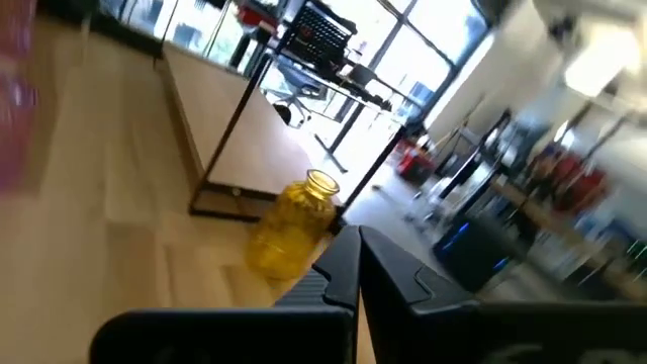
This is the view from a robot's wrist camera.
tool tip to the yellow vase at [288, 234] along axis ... 17.8 centimeters
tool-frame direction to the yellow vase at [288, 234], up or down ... down
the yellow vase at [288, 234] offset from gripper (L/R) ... left 5.0 centimeters
